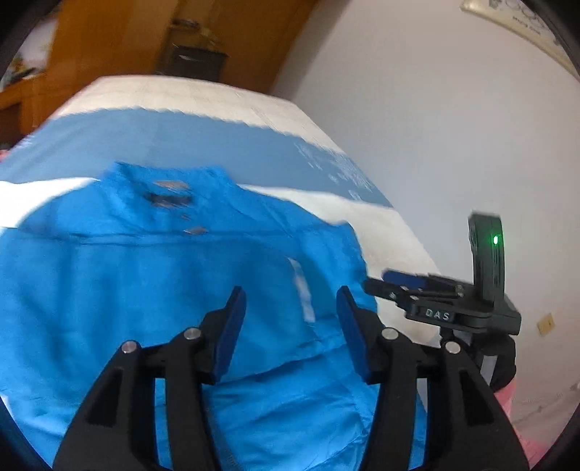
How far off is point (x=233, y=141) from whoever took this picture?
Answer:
44.9 centimetres
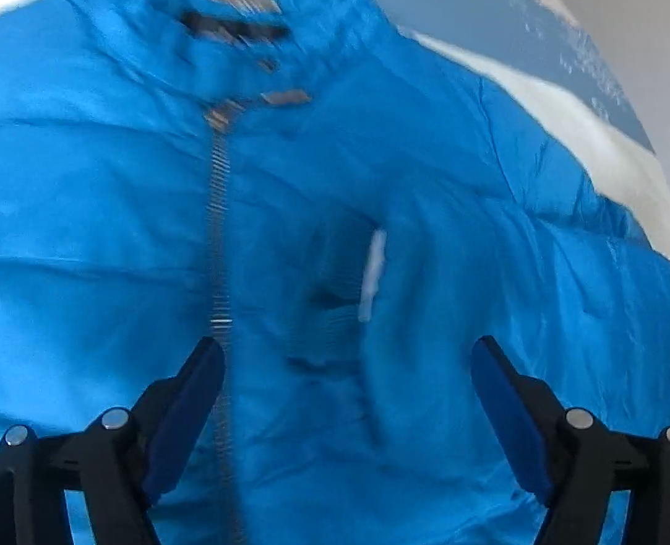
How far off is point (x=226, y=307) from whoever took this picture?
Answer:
13.4 centimetres
